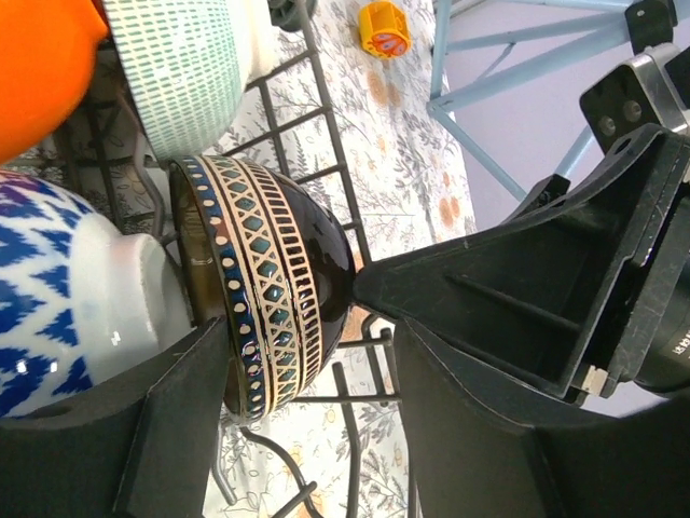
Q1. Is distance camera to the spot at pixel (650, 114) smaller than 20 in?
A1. yes

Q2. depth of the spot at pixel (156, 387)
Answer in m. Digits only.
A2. 0.084

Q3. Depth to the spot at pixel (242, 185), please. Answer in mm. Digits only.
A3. 158

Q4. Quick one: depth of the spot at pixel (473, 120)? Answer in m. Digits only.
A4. 0.743

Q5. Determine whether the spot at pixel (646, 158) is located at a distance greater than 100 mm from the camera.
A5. yes

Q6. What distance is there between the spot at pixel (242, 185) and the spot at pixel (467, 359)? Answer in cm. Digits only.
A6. 9.5

